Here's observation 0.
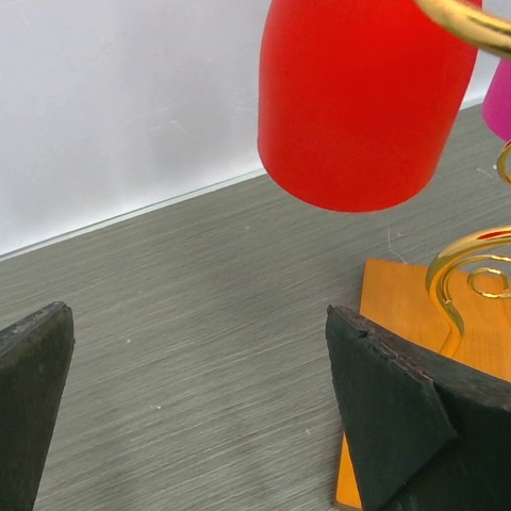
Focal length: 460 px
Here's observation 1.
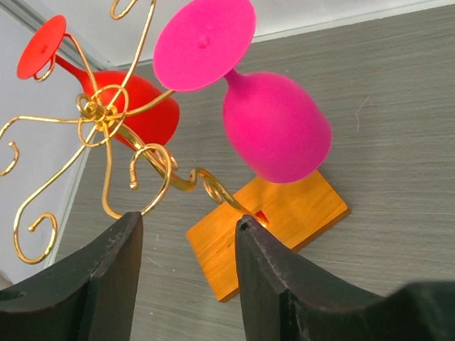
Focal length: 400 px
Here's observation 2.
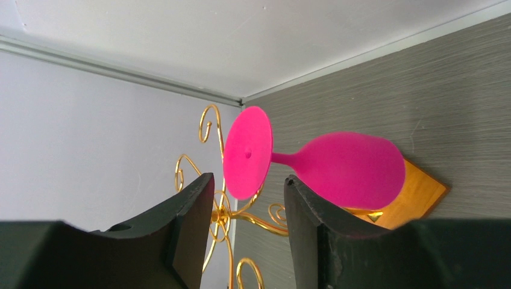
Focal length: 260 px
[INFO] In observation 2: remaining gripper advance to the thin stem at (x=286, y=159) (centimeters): 6.0
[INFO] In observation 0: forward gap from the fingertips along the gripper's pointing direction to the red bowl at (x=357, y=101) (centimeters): 6.1
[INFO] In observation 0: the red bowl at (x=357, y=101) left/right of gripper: right
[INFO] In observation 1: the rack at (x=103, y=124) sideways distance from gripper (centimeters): left: 7.0
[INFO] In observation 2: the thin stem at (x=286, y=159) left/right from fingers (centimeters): right: 3.4
